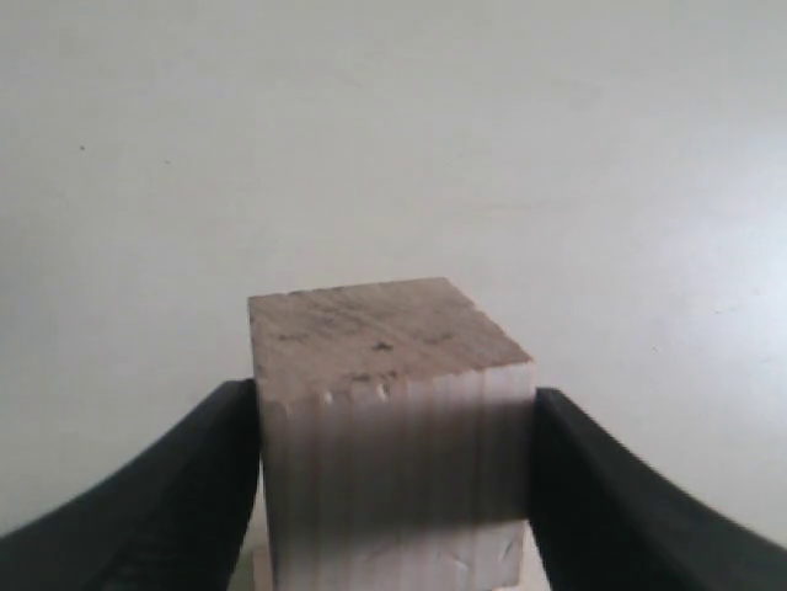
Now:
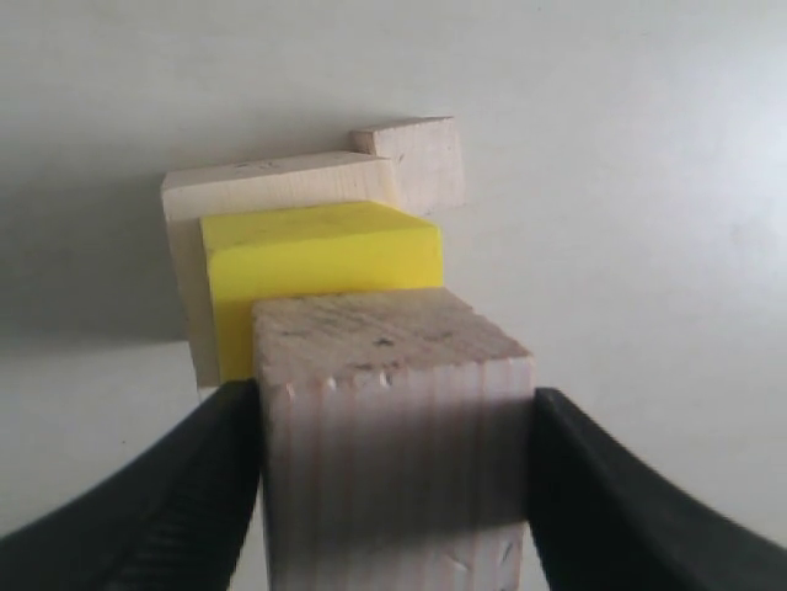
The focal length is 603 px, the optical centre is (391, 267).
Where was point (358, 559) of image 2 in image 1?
moved
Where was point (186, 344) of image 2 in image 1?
out of view
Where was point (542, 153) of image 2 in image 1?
hidden
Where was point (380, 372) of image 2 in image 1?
moved
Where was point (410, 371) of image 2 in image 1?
moved
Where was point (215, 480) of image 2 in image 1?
on the gripper
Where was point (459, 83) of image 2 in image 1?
hidden
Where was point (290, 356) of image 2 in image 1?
moved
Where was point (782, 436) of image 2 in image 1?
out of view
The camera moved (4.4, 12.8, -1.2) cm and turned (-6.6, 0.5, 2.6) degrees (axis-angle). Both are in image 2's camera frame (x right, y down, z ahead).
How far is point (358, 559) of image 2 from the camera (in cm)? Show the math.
In image 1: it moved, so can't triangulate
Estimated depth ~ 10.4 cm
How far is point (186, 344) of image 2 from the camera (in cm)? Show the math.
In image 1: out of view, so can't triangulate
Estimated depth ~ 28.2 cm
